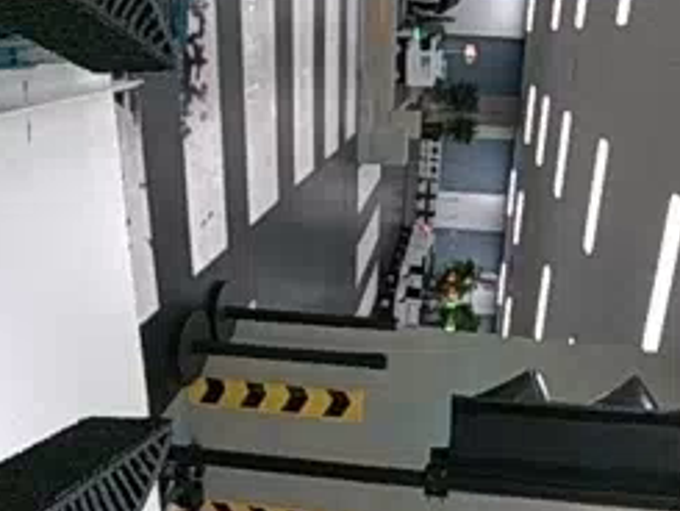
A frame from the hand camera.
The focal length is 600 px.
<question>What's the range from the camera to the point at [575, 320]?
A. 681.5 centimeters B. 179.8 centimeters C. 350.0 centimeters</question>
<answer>A.</answer>
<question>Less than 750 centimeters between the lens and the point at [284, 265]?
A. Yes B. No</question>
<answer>A.</answer>
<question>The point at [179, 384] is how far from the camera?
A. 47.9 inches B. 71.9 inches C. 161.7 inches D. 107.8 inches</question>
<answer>D.</answer>
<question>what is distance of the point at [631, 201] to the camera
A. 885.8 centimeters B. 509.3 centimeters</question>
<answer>B.</answer>
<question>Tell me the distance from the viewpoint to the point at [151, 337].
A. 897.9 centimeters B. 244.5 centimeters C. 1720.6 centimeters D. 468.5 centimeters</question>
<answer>B.</answer>
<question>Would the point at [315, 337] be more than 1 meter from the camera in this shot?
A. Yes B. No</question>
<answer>A.</answer>
